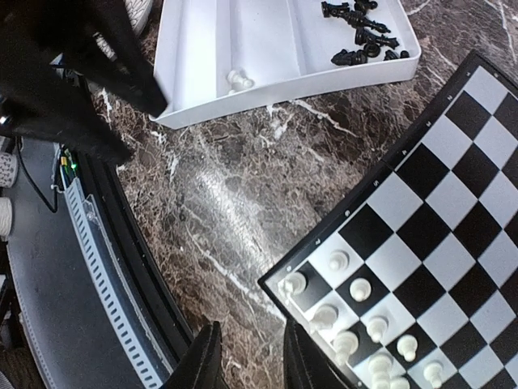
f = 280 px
Is the board at (425, 228) further left than the gripper is?
1) Yes
2) No
-> 2
left/right distance from the fingertips to the white divided tray at (281, 42)
1) right: 0.029 meters
2) left: 0.029 meters
-> 1
Give the along-axis distance from the fingertip plane to the board at (425, 228).
1) 0.086 meters
2) 0.046 meters
-> 1
hmm, the white pawn at (407, 344)... left of my hand or right?
1) right
2) left
-> 1
